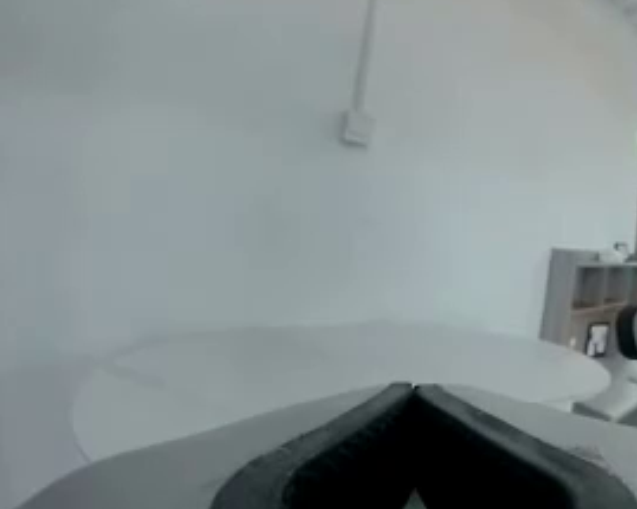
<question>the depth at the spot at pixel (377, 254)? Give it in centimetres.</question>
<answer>About 109.8 cm</answer>
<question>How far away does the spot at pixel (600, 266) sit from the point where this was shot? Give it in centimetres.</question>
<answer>About 138.8 cm</answer>
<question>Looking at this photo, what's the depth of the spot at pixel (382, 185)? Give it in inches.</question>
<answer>About 41.9 in</answer>
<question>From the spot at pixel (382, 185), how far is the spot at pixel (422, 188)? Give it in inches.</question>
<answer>About 6.0 in</answer>
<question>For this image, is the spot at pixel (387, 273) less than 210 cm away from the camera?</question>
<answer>Yes</answer>
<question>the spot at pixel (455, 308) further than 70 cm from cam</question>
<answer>Yes</answer>
